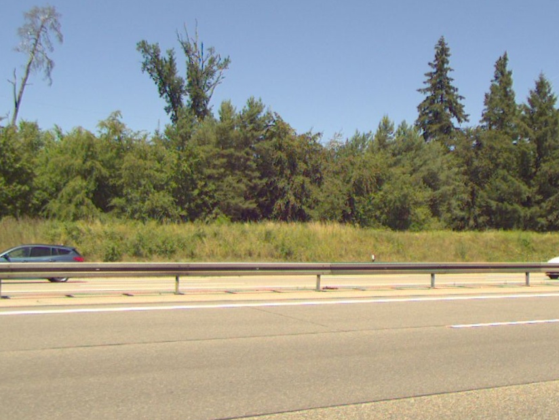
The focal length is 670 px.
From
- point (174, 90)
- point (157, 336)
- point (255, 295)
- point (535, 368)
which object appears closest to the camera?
point (535, 368)

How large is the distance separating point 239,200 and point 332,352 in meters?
48.8

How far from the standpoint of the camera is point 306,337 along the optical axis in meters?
9.14

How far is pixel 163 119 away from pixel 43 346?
58409 mm

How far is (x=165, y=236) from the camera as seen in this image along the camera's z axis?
3938 cm

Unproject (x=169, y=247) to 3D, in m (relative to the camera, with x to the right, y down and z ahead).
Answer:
(-6.41, 2.11, 39.02)

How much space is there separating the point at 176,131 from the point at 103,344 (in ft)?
186

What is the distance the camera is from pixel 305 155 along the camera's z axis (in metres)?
62.5

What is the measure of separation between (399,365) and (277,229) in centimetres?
3632

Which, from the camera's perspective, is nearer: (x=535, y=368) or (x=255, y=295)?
(x=535, y=368)

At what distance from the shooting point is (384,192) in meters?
64.7

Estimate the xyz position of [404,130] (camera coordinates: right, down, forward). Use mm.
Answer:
(13643, -8299, 72933)

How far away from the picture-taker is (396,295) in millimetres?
15369

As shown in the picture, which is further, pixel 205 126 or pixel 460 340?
pixel 205 126

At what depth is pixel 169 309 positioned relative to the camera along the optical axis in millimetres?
11904

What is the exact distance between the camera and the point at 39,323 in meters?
9.99

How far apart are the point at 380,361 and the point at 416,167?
6411 centimetres

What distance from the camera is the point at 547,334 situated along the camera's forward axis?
32.5 feet

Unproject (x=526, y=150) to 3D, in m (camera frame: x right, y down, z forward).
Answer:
(29.28, -6.76, 79.41)

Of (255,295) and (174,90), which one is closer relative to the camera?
(255,295)

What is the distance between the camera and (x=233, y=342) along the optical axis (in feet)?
28.4

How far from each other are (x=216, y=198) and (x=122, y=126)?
9872mm

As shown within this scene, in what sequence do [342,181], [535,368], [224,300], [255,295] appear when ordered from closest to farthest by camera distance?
[535,368] < [224,300] < [255,295] < [342,181]
